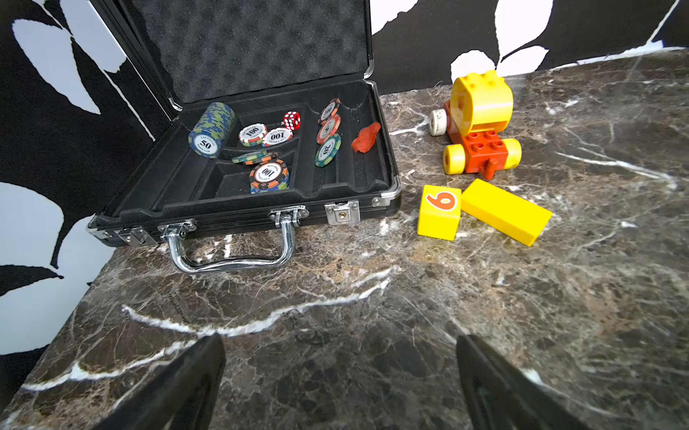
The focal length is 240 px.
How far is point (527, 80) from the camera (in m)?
0.330
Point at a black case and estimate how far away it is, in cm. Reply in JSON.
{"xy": [271, 57], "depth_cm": 31.7}
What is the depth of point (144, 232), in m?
0.217
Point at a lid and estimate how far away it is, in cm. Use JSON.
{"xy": [223, 48], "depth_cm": 31.3}
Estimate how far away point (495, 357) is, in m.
0.076
